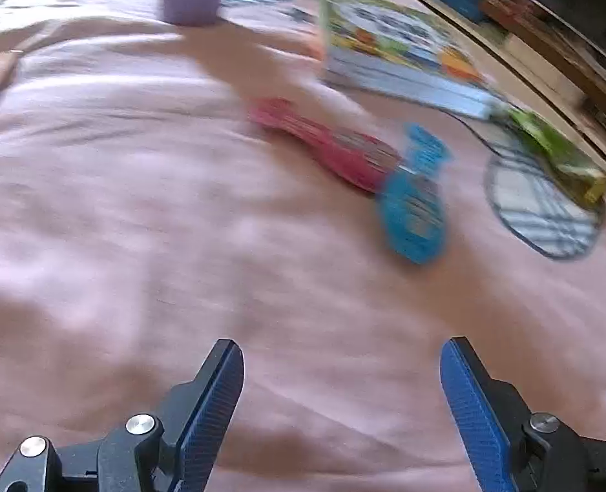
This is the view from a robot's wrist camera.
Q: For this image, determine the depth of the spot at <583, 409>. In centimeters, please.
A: About 19.5 centimeters.
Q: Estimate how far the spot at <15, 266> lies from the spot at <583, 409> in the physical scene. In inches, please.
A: About 13.8 inches.
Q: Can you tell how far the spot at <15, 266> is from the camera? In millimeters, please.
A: About 177 millimeters.
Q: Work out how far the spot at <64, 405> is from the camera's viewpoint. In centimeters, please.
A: About 14.7 centimeters.
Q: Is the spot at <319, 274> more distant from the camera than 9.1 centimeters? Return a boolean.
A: True
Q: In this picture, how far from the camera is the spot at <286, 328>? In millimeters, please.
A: About 196 millimeters.
